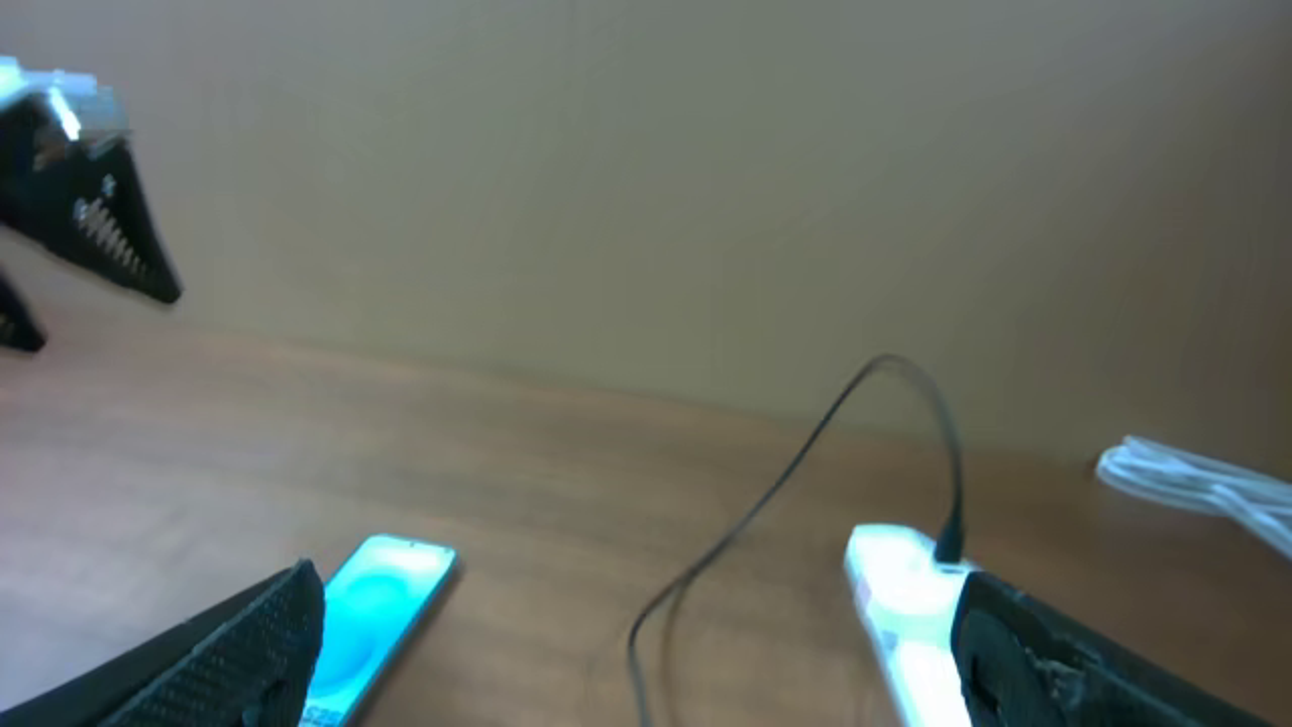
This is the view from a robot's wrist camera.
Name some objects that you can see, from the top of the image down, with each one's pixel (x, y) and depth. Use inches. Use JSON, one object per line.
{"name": "white cable", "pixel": [1256, 501], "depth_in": 22.1}
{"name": "white power strip", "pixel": [907, 600], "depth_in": 14.4}

